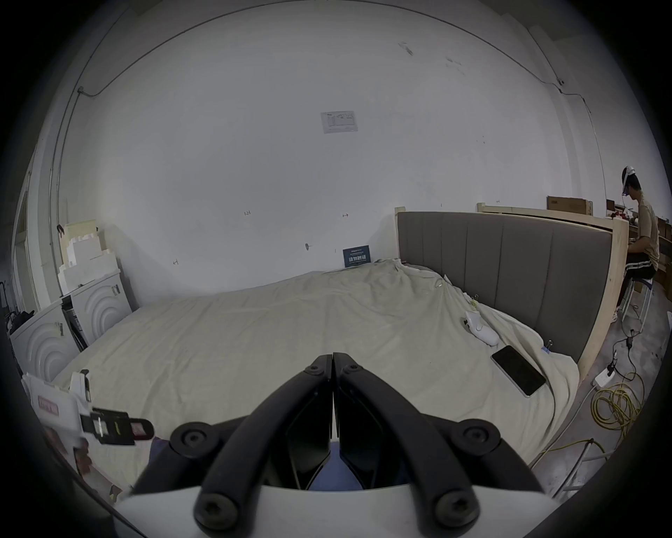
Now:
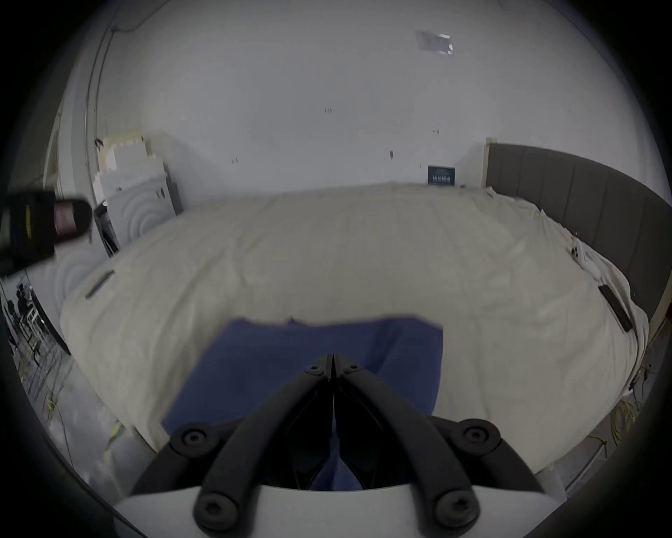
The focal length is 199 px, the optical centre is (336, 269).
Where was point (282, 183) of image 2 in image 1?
[218, 283]
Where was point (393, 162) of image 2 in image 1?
[310, 253]
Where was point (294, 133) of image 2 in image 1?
[221, 237]
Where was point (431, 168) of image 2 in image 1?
[346, 251]
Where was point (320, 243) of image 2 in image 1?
[221, 369]
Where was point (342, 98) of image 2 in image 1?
[258, 201]
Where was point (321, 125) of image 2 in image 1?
[243, 228]
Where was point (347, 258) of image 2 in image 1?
[234, 383]
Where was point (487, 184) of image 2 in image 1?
[399, 254]
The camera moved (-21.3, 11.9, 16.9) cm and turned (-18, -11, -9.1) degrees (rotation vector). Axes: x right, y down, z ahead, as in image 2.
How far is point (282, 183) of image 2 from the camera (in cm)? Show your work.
Same point in image 1: (218, 283)
Lens distortion: too large to triangulate
Depth ≈ 113.9 cm
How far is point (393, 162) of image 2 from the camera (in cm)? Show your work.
Same point in image 1: (310, 253)
Lens distortion: too large to triangulate
Depth ≈ 100.8 cm
